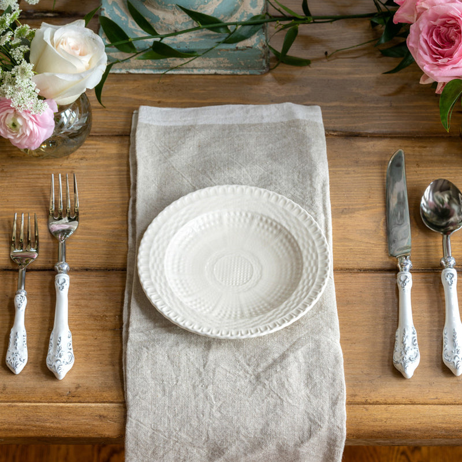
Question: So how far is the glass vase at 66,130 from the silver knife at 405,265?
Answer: 34.7 cm

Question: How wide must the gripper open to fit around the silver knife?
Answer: 2.1 cm

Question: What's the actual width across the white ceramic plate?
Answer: 17.2 cm

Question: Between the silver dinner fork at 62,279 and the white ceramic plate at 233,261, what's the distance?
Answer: 15.6 cm

